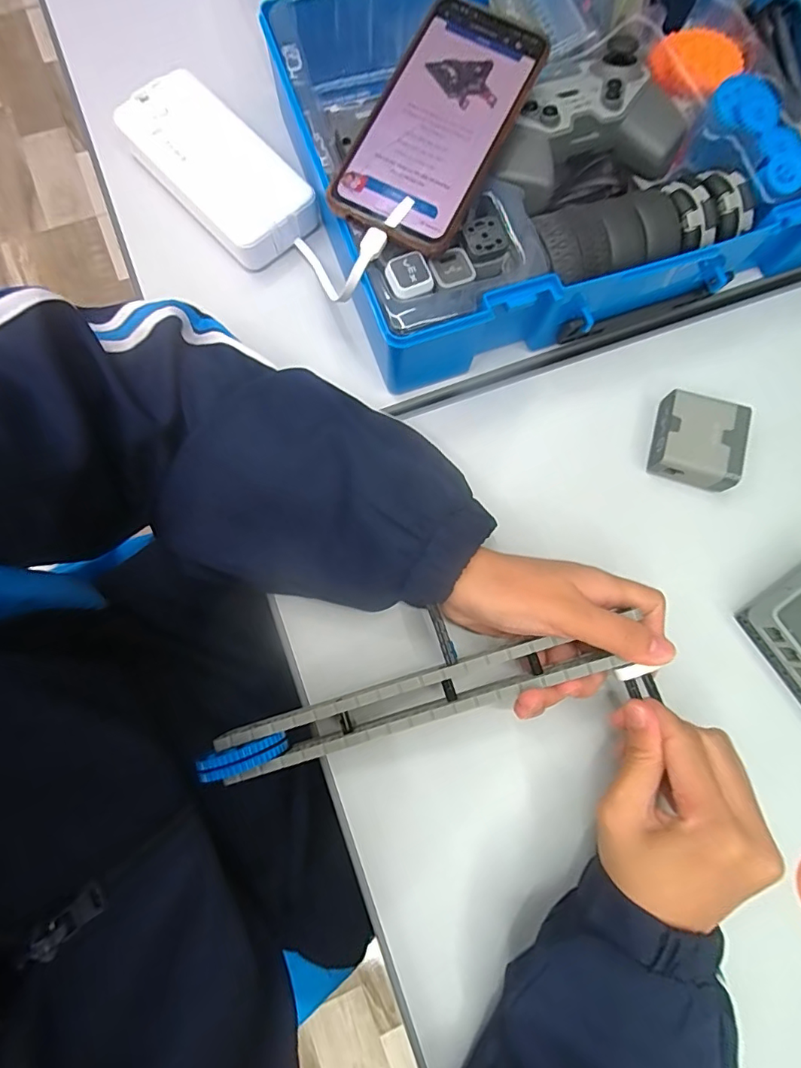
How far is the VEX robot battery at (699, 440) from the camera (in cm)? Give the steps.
Edge pixels: (653, 431), (746, 453)
Physical size ≈ 6.4 cm
Apparent size = √((746 - 653)² + (453 - 431)²) = 96 px
Focal length ≈ 500 px
Depth = focal length × physical size / apparent size = 500 × 6.4 / 96 = 33.3 cm
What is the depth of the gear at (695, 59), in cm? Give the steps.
Edge pixels: (647, 63), (744, 63)
Physical size ≈ 6.6 cm
Apparent size = 744 - 647 = 97 px
Depth = focal length × physical size / apparent size = 500 × 6.6 / 97 = 34.0 cm
